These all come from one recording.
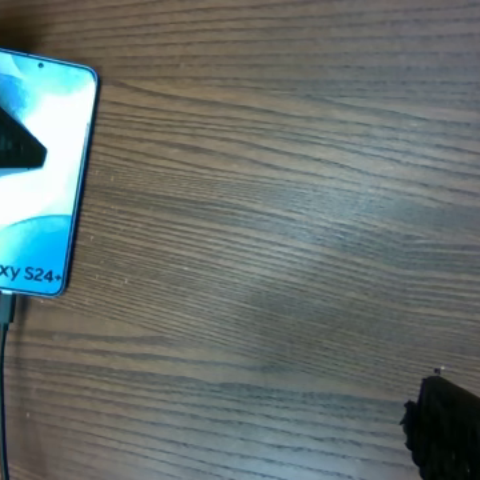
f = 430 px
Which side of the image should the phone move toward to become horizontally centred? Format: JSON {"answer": "right"}
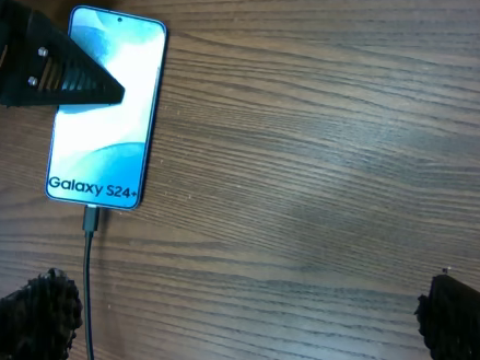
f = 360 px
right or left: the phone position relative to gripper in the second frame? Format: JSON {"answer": "left"}
